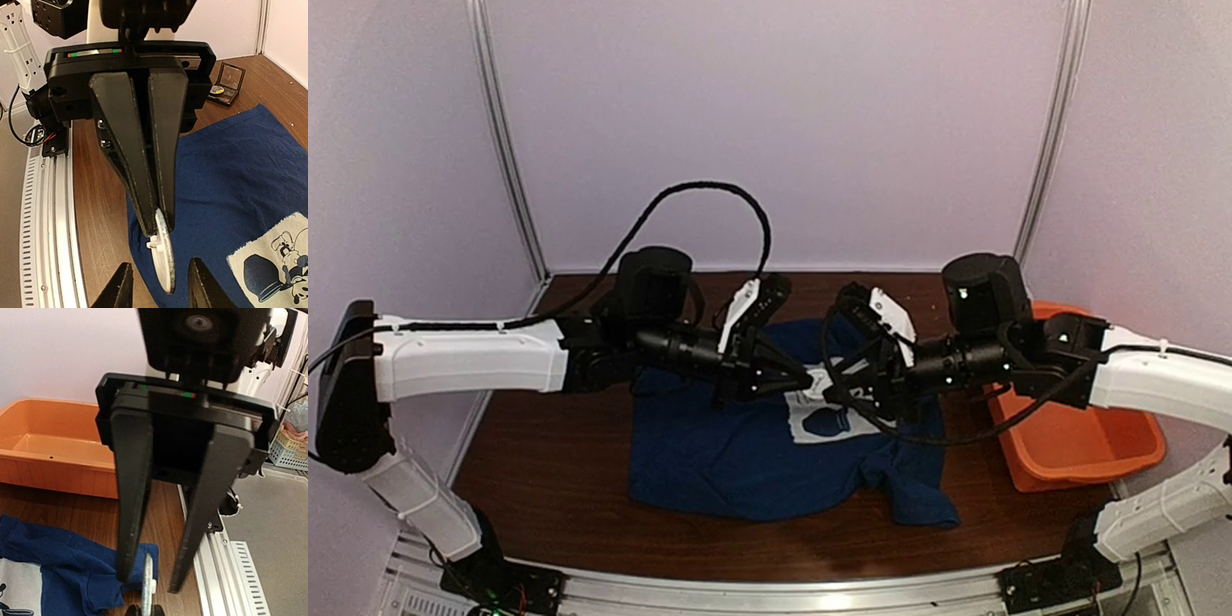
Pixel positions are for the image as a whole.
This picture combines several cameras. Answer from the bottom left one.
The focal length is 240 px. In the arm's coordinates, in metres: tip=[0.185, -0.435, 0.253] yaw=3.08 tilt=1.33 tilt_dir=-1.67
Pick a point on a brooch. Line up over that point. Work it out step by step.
Brooch: at (148, 586)
Where the gripper would land: (144, 615)
Offset right in the image ≈ 0.000 m
Offset up in the image ≈ 0.008 m
Image right, in the arm's axes = (cos(yaw), sin(yaw)) = (cos(3.08), sin(3.08)) = (-0.998, 0.062)
Image up, in the arm's axes = (-sin(yaw), cos(yaw)) = (-0.062, -0.998)
Move = offset right × image right + offset up × image up = 0.000 × (-0.998, 0.062) + 0.008 × (-0.062, -0.998) = (0.000, -0.008) m
Goal = tip + move = (0.185, -0.435) + (0.000, -0.008) = (0.185, -0.443) m
Length of the move = √(0.000² + (-0.008)²) = 0.008 m
Already lined up (within 0.02 m)? 0.008 < 0.02, so yes
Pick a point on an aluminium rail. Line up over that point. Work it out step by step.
Aluminium rail: at (223, 583)
Where the gripper would land: (144, 615)
Offset right in the image ≈ 0.179 m
Offset up in the image ≈ 0.164 m
Image right, in the arm's axes = (cos(yaw), sin(yaw)) = (cos(3.08), sin(3.08)) = (-0.998, 0.062)
Image up, in the arm's axes = (-sin(yaw), cos(yaw)) = (-0.062, -0.998)
Move = offset right × image right + offset up × image up = 0.179 × (-0.998, 0.062) + 0.164 × (-0.062, -0.998) = (-0.189, -0.153) m
Goal = tip + move = (0.185, -0.435) + (-0.189, -0.153) = (-0.004, -0.588) m
Length of the move = √((-0.189)² + (-0.153)²) = 0.243 m
Already lined up (within 0.02 m)? 0.243 ≥ 0.02, so no
